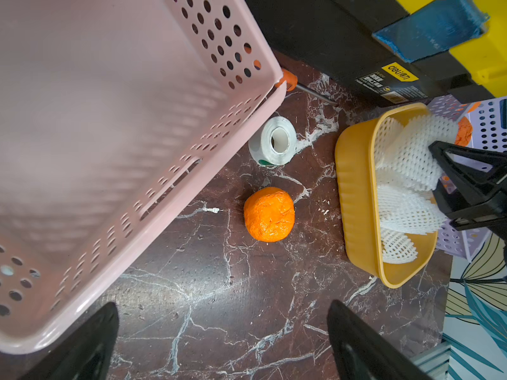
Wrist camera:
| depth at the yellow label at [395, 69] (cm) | 25.9 |
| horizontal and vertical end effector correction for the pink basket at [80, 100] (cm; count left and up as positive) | (+12.6, +6.9) |
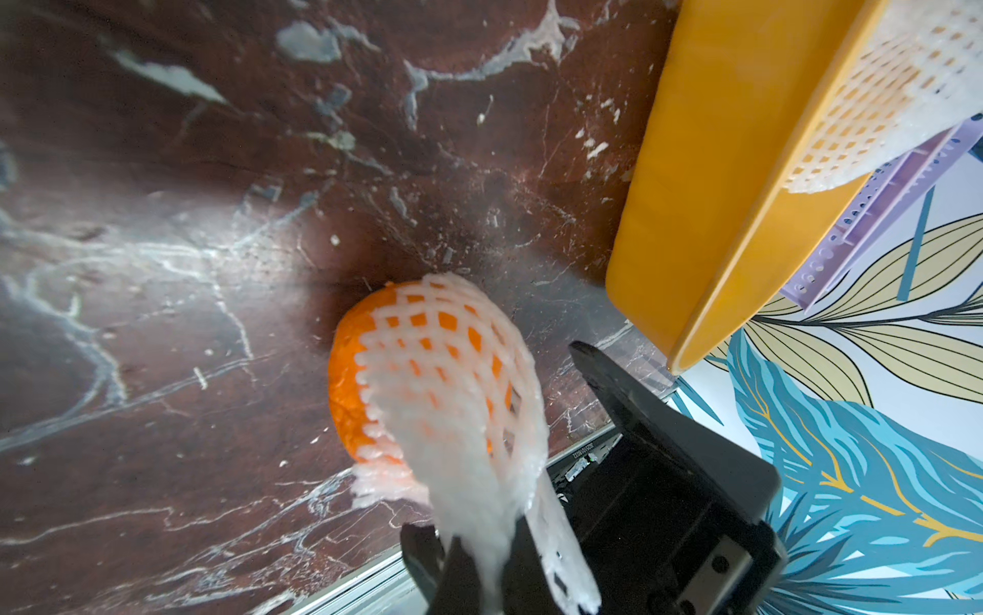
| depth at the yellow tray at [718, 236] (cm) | 13.8 |
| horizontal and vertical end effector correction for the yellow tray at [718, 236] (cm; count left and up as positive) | (-9.2, +4.9) |
